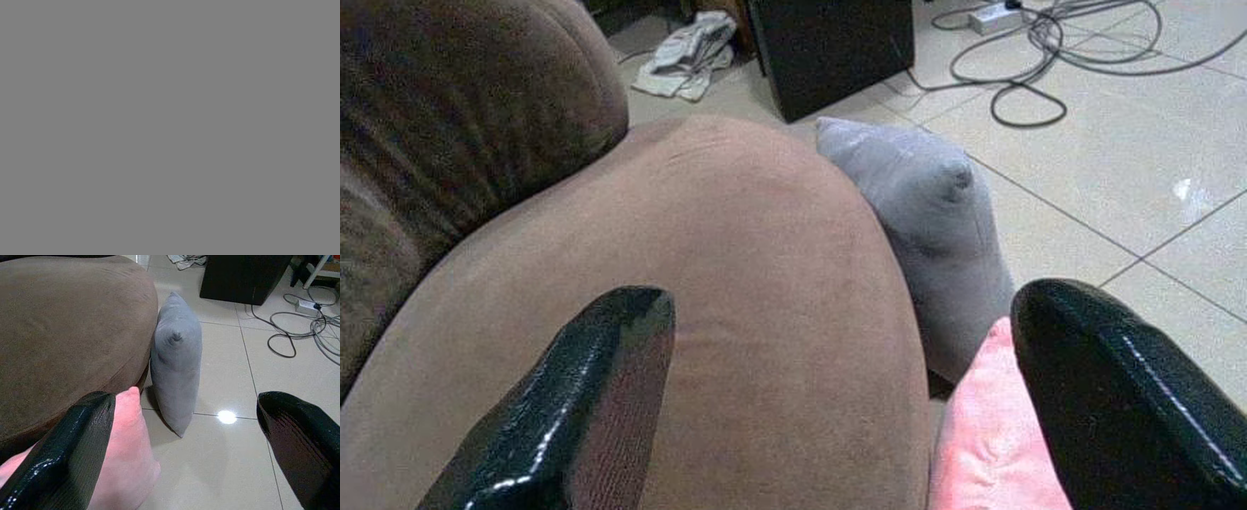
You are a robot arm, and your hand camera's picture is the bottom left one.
**Measured side to side, is the grey pillow at (176, 361) larger than 24 centimetres?**
No.

**Estimate depth: the pink pillow at (125, 451).**
About 40.8 centimetres.

**How far does the pink pillow at (125, 451) sit from the grey pillow at (176, 361)?**
About 24.6 centimetres.

**Check the length of the grey pillow at (176, 361).**
About 42.3 centimetres.

